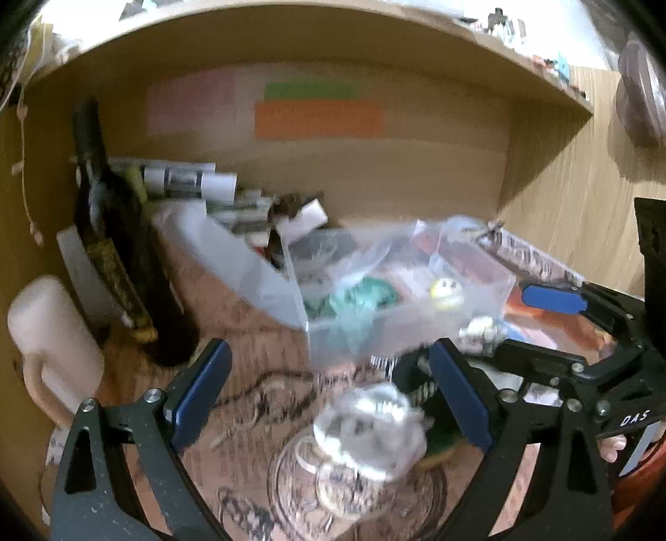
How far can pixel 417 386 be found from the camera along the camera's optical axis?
5.81 inches

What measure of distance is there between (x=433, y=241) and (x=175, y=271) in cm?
37.2

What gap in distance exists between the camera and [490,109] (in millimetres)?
389

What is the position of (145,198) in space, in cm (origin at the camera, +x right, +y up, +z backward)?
(-20.7, 7.9, -22.5)

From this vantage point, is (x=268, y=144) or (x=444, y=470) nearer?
(x=444, y=470)

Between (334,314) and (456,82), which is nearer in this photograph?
(334,314)

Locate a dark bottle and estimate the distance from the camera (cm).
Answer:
(113,250), 16.1 cm

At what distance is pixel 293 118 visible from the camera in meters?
0.348

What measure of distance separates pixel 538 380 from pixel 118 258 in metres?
0.300

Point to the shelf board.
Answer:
(332, 31)

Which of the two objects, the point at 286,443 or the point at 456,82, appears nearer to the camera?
the point at 286,443

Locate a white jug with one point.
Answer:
(49, 335)

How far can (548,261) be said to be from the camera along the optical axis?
0.391 meters

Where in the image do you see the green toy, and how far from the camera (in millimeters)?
(361,298), 300 millimeters

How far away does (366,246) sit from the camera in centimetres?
39.3

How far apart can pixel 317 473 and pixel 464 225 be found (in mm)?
543

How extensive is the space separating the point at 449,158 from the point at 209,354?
1.666 ft

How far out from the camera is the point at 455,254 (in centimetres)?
36.7

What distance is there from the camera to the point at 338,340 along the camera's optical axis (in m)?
0.225

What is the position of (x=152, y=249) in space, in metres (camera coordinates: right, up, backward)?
(-0.173, 0.020, -0.208)

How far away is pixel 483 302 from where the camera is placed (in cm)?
26.7
